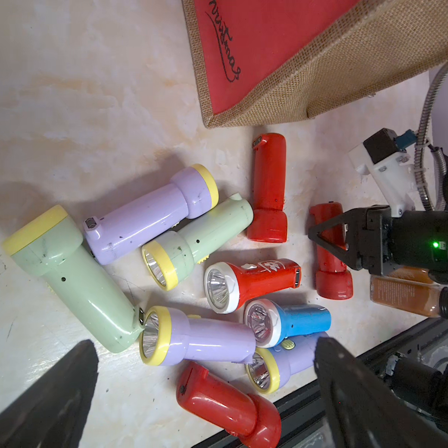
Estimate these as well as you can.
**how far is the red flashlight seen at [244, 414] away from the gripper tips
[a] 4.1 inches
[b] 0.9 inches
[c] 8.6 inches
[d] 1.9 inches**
c

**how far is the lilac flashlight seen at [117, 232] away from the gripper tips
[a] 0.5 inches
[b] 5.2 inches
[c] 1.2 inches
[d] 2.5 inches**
b

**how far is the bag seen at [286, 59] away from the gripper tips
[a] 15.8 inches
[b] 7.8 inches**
b

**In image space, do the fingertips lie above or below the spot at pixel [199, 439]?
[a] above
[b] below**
a

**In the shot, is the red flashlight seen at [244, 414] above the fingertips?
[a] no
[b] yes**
a

